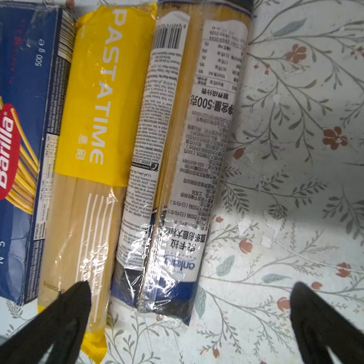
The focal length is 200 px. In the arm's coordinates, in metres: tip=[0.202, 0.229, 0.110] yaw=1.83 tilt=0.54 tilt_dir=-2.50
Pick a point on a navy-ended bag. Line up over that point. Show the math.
Navy-ended bag: pixel (186, 142)
Where the gripper would land: (210, 237)
Offset right in the picture ~ -0.017 m
Offset up in the picture ~ 0.080 m
Picture right, in the arm's axes = (cos(yaw), sin(yaw)) = (cos(1.83), sin(1.83)) = (-0.256, 0.967)
Picture up, in the arm's axes = (-sin(yaw), cos(yaw)) = (-0.967, -0.256)
Move = offset right * picture right + offset up * picture up = -0.017 * (-0.256, 0.967) + 0.080 * (-0.967, -0.256) = (-0.073, -0.037) m
Target = tip + move = (0.202, 0.229) + (-0.073, -0.037) = (0.129, 0.192) m
Distance to move = sqrt((-0.073)**2 + (-0.037)**2) = 0.082 m
Lined up already (within 0.02 m)? 0.082 >= 0.02, so no
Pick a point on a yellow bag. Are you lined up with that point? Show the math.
Yellow bag: pixel (98, 110)
Where the gripper would land: (210, 237)
Offset right in the picture ~ -0.096 m
Offset up in the picture ~ 0.109 m
Picture right, in the arm's axes = (cos(yaw), sin(yaw)) = (cos(1.83), sin(1.83)) = (-0.256, 0.967)
Picture up, in the arm's axes = (-sin(yaw), cos(yaw)) = (-0.967, -0.256)
Move = offset right * picture right + offset up * picture up = -0.096 * (-0.256, 0.967) + 0.109 * (-0.967, -0.256) = (-0.081, -0.121) m
Target = tip + move = (0.202, 0.229) + (-0.081, -0.121) = (0.121, 0.108) m
Distance to move = sqrt((-0.081)**2 + (-0.121)**2) = 0.146 m
Lined up (within 0.02 m)? 0.146 >= 0.02, so no
